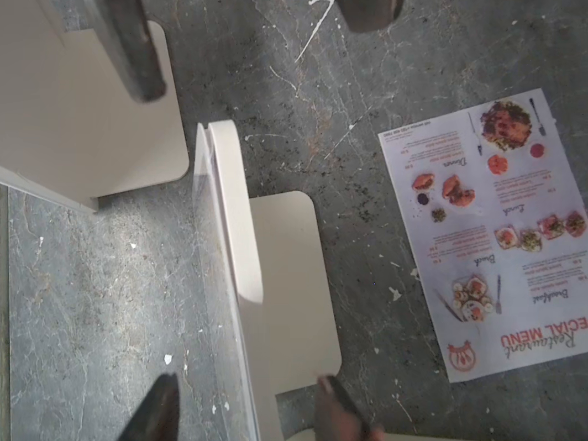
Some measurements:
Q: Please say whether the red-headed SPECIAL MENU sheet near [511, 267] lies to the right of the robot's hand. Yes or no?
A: yes
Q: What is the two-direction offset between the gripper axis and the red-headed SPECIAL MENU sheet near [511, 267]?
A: right by 21.1 centimetres; down by 10.7 centimetres
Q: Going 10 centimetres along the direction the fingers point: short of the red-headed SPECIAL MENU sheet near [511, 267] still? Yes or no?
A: yes
